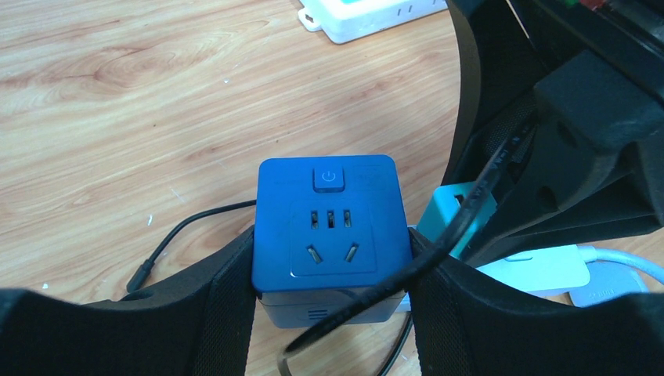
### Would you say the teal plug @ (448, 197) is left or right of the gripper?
right

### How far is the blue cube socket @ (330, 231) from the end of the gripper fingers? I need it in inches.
0.9 inches

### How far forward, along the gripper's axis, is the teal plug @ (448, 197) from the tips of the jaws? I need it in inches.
0.6 inches

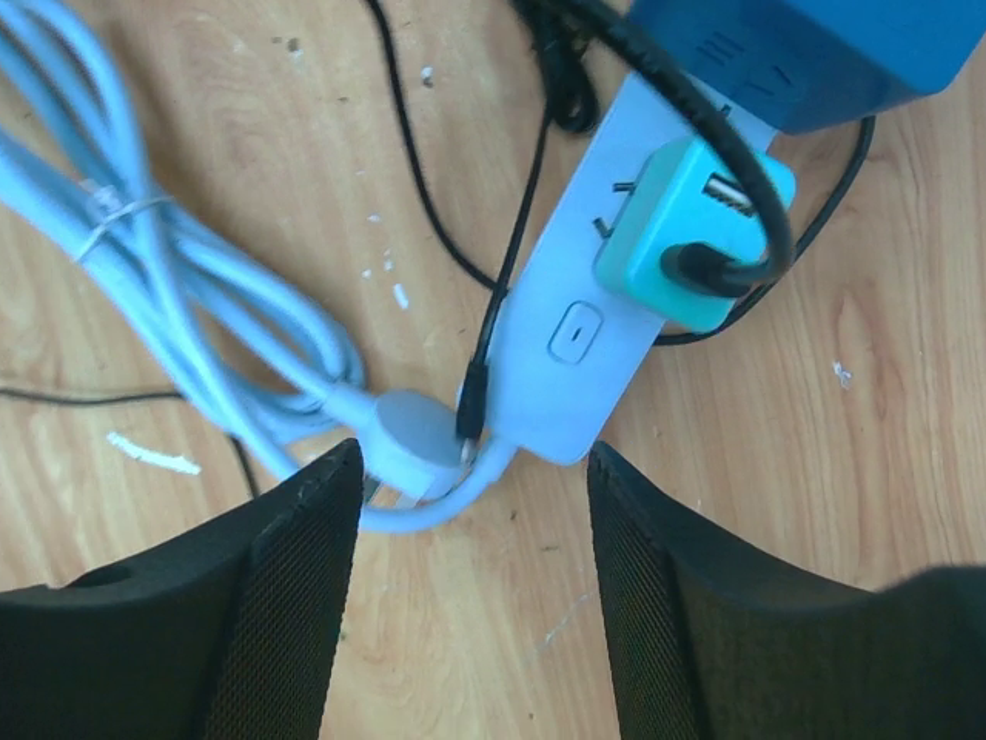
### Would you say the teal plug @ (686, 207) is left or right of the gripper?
right

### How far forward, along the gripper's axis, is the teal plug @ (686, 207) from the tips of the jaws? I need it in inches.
1.4 inches

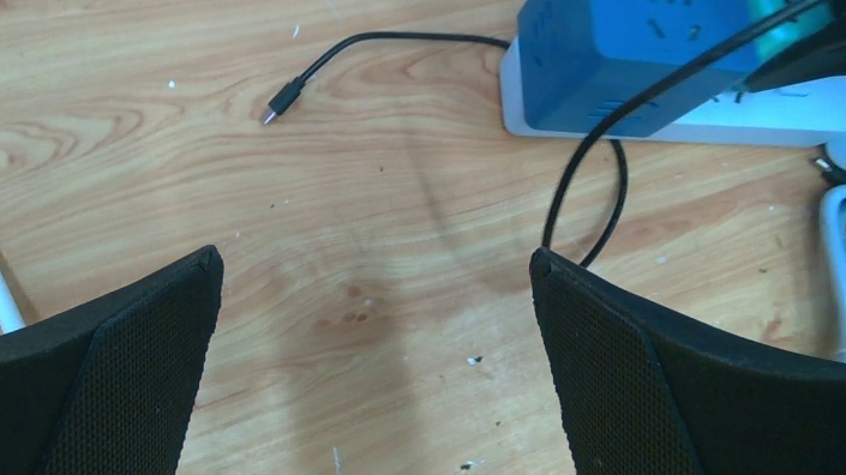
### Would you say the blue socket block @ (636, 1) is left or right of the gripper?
right

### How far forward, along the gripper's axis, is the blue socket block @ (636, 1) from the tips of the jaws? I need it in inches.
3.1 inches

